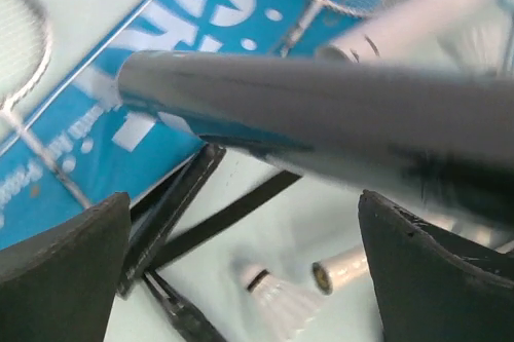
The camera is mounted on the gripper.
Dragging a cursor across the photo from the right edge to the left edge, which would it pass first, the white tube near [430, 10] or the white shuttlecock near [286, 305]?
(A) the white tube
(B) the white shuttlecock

A

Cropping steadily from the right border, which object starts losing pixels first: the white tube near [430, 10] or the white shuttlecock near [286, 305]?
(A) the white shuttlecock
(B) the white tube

B

